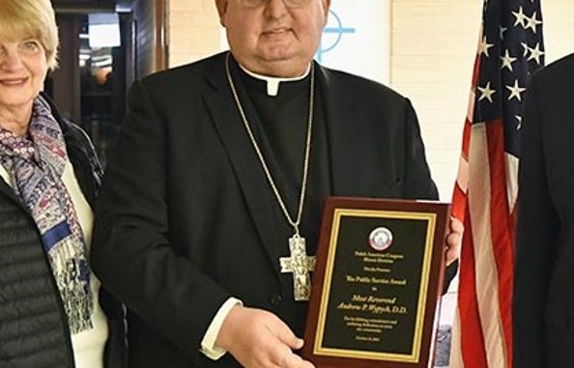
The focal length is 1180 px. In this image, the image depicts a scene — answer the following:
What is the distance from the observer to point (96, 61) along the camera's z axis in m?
11.3

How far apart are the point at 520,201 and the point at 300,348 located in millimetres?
572

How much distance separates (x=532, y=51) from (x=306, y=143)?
1.32 m

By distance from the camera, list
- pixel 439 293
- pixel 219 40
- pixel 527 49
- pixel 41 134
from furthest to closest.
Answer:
pixel 219 40 > pixel 527 49 > pixel 41 134 > pixel 439 293

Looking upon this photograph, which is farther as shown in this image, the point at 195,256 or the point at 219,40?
the point at 219,40

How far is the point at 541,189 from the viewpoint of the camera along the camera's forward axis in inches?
84.6

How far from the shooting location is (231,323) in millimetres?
1871

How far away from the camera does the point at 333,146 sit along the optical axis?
207 centimetres

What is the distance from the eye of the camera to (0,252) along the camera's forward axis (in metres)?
2.06

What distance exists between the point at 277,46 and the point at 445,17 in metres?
5.50

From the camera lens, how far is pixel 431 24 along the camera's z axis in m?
7.40

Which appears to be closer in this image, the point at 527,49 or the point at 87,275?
the point at 87,275

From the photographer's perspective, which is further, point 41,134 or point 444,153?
point 444,153

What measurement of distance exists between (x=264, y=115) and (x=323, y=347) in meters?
0.46

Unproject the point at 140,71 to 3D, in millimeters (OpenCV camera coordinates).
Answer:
(-1322, -1014, 10848)

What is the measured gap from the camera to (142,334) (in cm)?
207

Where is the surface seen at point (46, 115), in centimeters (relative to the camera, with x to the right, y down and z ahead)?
(-46, -13, 229)

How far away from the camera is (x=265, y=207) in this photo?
6.61ft

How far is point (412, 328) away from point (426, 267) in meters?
0.10

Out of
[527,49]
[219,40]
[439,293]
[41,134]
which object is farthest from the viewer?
[219,40]

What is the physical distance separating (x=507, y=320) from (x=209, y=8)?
14.4 ft

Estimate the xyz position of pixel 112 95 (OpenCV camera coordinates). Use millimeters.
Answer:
(-1618, -825, 11149)

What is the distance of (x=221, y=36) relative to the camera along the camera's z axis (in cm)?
730
